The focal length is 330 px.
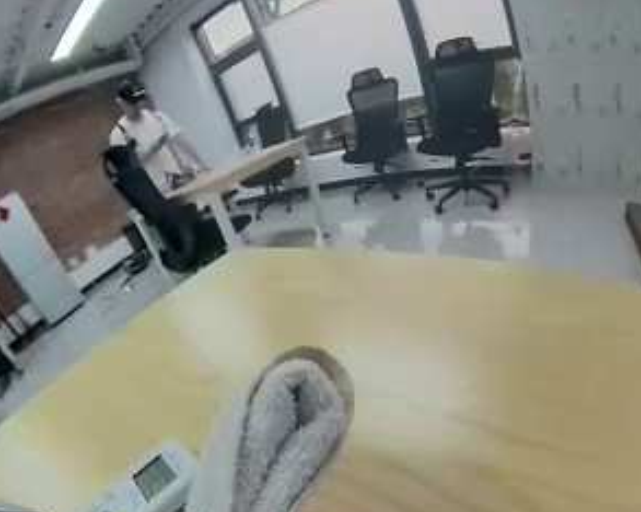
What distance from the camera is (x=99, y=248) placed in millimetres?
4050

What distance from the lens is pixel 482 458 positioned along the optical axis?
0.157 m

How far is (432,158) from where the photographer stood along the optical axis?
10.617ft

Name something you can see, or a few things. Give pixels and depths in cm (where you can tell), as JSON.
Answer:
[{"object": "folded cloth", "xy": [265, 504]}, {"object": "remote control", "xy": [145, 486], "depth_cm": 14.5}]

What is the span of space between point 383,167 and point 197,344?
339.3 cm

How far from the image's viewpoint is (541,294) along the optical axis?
283mm

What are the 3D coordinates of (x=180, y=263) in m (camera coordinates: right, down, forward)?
(-0.821, 0.016, 1.871)

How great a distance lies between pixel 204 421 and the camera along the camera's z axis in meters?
0.221

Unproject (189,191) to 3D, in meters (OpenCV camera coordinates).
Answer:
(-0.709, -0.387, 1.795)

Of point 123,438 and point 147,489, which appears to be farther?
point 123,438

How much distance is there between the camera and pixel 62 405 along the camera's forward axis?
27.3 cm

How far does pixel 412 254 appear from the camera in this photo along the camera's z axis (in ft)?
1.316

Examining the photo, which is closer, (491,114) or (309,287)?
(309,287)

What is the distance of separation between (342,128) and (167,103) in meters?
2.618

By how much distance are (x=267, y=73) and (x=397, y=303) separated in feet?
14.903

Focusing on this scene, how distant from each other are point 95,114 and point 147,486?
5458mm

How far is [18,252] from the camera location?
8.938 ft

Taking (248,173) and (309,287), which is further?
(248,173)
